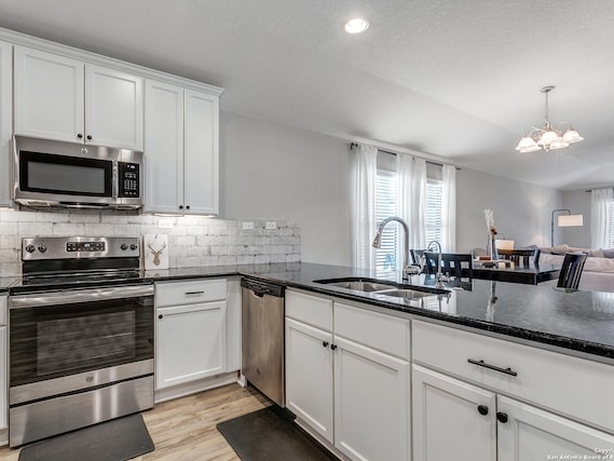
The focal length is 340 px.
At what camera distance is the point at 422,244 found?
5.17 meters

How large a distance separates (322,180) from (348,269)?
1474 millimetres

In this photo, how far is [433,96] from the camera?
329cm

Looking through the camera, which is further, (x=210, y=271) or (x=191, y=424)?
(x=210, y=271)

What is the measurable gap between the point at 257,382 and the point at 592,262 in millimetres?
4681

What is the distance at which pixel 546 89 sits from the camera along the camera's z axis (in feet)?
10.5

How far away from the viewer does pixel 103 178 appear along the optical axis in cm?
229

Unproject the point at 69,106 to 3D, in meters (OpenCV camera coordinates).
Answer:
(-1.59, -0.83, 2.18)

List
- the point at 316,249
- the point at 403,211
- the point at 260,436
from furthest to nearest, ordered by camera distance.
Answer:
the point at 403,211 > the point at 316,249 > the point at 260,436

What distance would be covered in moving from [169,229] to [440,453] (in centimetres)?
247

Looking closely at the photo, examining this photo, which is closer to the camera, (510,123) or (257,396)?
(257,396)

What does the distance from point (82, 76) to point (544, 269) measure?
459cm

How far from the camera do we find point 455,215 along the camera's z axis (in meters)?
5.84

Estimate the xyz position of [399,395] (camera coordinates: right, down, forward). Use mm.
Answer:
(385, 689, 1418)

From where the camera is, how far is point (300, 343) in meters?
2.03

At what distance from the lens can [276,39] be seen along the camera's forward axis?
89.0 inches

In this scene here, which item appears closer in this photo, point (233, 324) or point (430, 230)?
point (233, 324)

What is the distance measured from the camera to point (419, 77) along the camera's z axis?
2.87 meters

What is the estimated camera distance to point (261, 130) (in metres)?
3.53

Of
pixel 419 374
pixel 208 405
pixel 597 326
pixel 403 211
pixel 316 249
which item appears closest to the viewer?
pixel 597 326

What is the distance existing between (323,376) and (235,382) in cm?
123

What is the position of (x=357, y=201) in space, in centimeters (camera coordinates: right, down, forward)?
(64, -37, 430)

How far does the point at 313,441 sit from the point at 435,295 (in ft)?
3.67
